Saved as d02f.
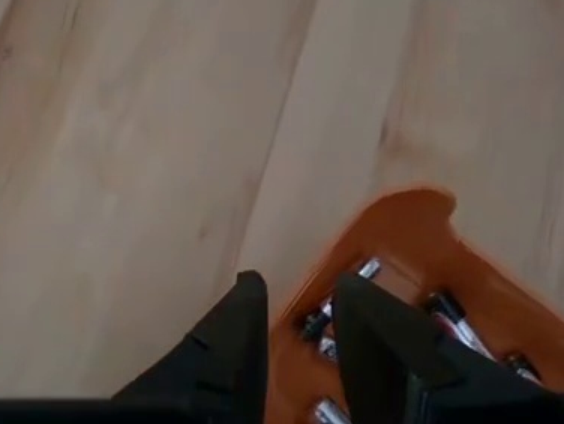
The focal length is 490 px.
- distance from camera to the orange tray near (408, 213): 7 inches
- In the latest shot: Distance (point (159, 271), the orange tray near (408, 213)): 4 inches
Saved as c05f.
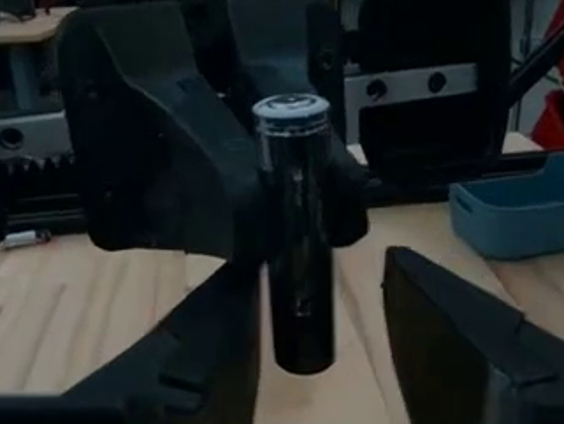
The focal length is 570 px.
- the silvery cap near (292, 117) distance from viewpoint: 3 inches
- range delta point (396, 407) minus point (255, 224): 12 inches
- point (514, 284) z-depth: 20 inches
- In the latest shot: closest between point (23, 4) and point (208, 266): Point (208, 266)
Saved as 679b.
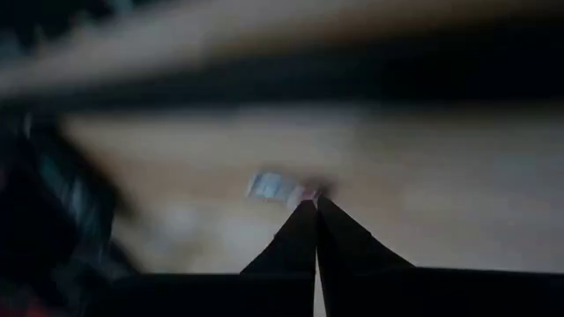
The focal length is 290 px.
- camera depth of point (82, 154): 12 inches
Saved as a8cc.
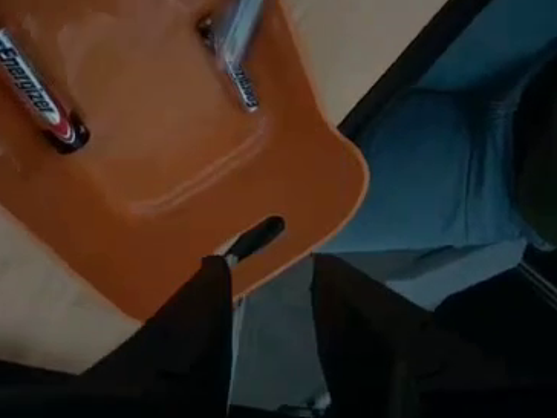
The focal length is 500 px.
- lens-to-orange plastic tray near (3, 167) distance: 5 inches
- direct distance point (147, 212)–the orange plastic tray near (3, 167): 3 inches
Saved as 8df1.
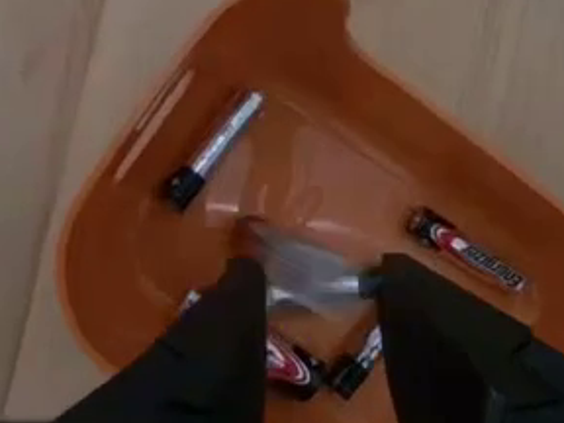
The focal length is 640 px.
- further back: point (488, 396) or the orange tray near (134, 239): The orange tray near (134, 239)
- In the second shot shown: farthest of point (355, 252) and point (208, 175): Point (355, 252)
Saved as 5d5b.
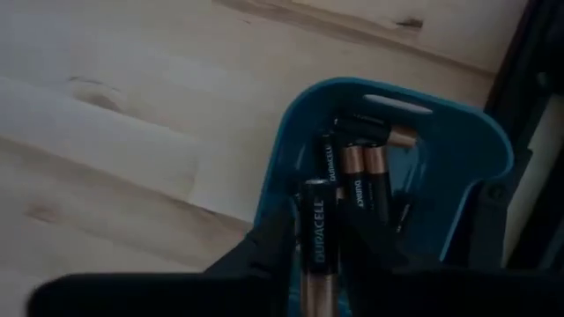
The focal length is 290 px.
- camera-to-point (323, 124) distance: 7 inches
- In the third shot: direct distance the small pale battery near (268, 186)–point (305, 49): 3 inches
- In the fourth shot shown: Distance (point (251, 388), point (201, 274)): 11 inches
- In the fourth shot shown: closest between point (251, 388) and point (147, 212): Point (147, 212)
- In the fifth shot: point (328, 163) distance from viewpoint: 8 inches
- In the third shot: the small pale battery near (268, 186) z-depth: 6 inches
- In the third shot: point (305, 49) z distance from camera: 4 inches
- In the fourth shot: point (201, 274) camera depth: 4 inches
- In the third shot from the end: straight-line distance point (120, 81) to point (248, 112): 2 inches
